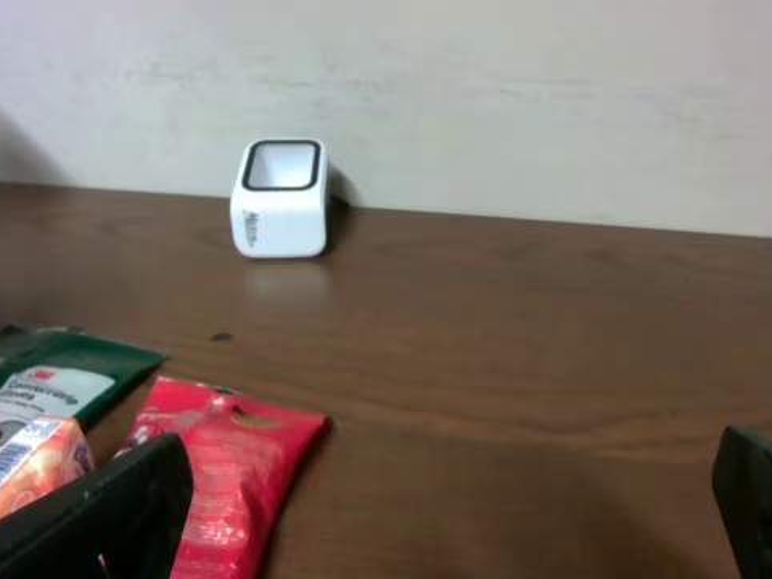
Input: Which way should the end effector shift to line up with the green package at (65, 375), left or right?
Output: Left.
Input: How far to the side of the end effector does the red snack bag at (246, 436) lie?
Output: Left by 10.4 centimeters.
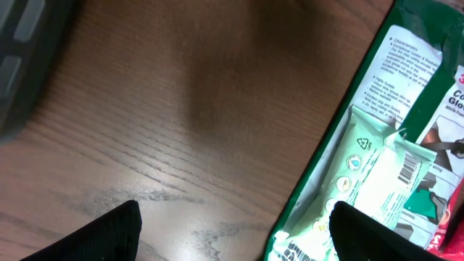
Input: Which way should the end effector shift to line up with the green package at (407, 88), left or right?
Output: Right.
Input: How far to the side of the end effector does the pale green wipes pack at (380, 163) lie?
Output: Right by 11.7 centimeters.
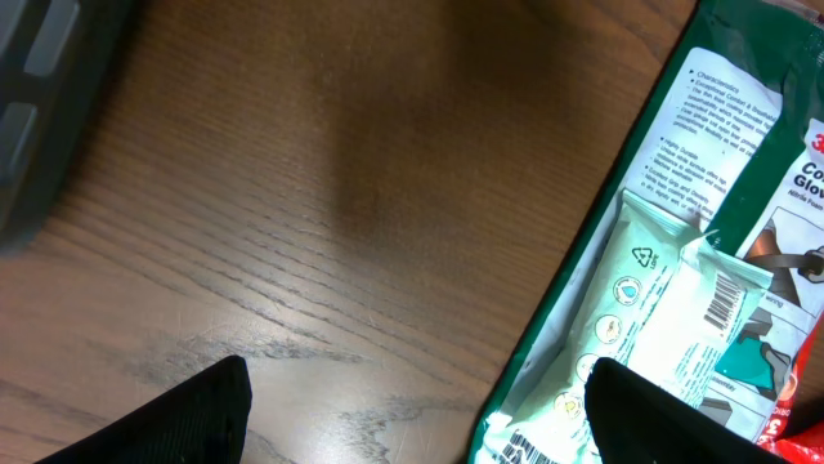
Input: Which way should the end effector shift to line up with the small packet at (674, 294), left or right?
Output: Right.
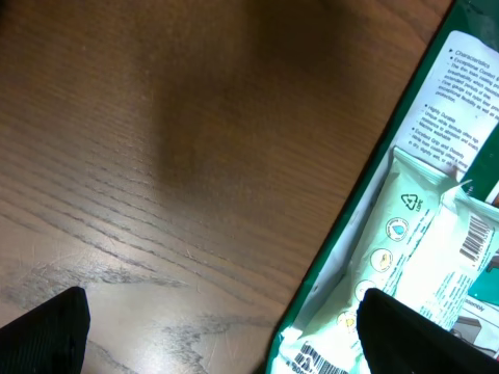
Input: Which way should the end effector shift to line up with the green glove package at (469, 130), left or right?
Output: Right.
